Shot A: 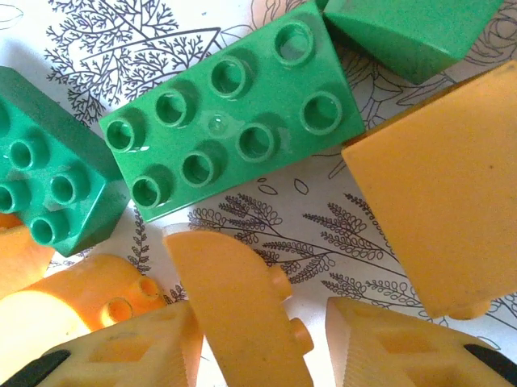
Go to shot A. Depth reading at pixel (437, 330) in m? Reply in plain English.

Maybe 0.068 m.

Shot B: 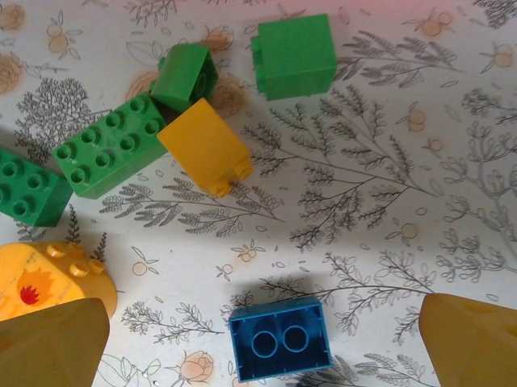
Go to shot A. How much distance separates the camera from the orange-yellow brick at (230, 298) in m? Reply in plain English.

That's 0.075 m.

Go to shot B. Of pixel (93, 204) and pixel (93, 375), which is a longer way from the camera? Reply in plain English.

The farther one is pixel (93, 204).

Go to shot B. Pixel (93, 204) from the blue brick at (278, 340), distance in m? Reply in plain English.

It comes to 0.135 m.

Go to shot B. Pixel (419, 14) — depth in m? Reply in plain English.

Close to 0.200 m.

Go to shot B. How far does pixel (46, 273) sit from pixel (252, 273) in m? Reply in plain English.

Around 0.107 m.

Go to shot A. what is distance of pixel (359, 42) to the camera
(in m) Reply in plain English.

Maybe 0.073 m.

